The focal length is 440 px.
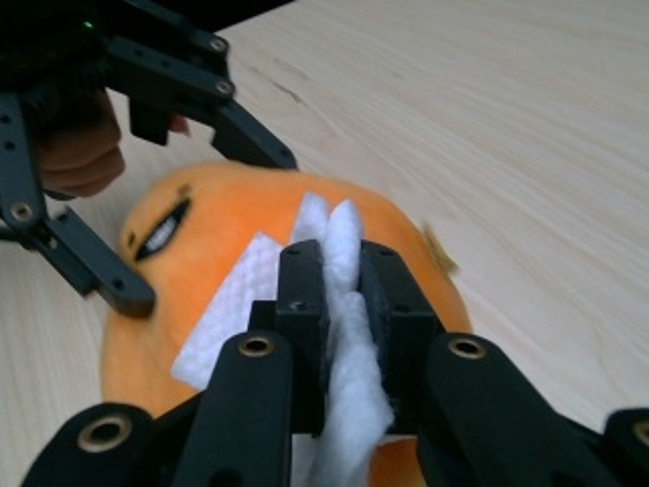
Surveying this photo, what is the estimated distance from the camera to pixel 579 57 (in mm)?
360

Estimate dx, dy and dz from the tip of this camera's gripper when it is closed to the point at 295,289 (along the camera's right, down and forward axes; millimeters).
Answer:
(-6, 0, -32)

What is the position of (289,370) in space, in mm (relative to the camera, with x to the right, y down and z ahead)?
(-5, 18, 64)

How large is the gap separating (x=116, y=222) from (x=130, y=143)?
0.094 meters

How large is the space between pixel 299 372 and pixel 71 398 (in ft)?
0.595

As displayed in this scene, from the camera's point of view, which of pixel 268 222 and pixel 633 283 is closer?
pixel 268 222

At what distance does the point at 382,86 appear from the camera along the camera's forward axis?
366mm

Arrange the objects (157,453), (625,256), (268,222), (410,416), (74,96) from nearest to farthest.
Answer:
(157,453), (410,416), (268,222), (74,96), (625,256)

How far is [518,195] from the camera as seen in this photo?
0.265 m

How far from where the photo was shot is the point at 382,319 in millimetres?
79

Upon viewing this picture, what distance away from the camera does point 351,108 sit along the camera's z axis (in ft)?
1.147

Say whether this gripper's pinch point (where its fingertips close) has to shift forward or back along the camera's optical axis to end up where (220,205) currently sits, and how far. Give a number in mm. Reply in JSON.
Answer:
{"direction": "forward", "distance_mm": 22}

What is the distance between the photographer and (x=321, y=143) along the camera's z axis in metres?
0.322

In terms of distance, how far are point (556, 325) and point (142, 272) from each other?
179mm

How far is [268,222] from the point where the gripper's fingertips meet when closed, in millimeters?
25

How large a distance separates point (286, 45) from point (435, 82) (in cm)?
16.6

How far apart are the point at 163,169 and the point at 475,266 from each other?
22.7 centimetres

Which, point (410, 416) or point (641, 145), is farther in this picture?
point (641, 145)

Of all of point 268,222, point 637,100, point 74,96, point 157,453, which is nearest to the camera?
point 157,453

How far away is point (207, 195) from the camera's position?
14.2 cm

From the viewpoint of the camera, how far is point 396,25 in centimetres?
44.2

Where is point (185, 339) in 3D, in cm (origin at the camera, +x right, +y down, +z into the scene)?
(-3.3, 2.3, 10.3)

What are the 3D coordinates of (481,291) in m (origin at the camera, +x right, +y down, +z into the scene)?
(0.077, 0.023, 0.223)

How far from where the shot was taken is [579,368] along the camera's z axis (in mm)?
192

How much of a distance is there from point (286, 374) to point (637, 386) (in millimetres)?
183

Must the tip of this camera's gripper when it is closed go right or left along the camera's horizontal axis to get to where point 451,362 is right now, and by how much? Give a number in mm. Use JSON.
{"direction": "right", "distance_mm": 19}

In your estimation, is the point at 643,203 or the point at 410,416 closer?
the point at 410,416
